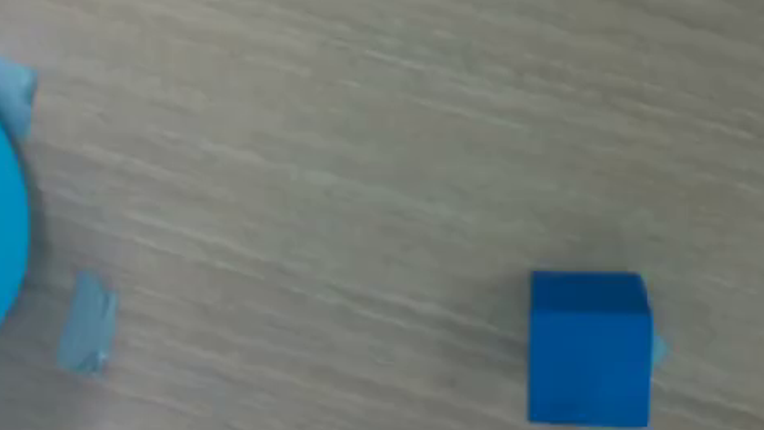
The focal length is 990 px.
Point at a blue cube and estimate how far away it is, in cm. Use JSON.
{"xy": [589, 317], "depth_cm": 20.2}
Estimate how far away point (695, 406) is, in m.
0.23
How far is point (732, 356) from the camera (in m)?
0.23
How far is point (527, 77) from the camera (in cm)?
21.4
